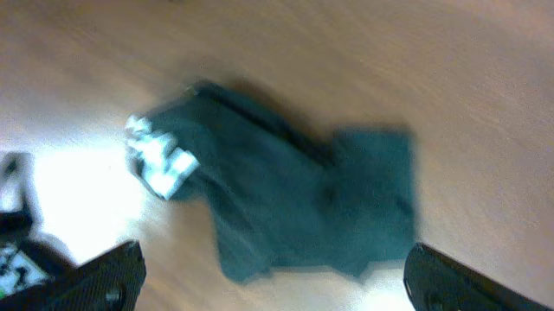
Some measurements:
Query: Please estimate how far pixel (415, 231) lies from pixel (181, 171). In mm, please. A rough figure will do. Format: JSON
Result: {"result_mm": 299}
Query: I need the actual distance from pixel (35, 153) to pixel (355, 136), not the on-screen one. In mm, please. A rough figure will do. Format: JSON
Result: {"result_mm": 509}
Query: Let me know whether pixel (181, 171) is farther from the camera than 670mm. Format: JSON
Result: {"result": false}
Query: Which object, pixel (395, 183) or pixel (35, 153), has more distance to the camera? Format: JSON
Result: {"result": "pixel (35, 153)"}
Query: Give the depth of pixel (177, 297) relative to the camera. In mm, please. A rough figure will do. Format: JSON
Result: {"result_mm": 397}
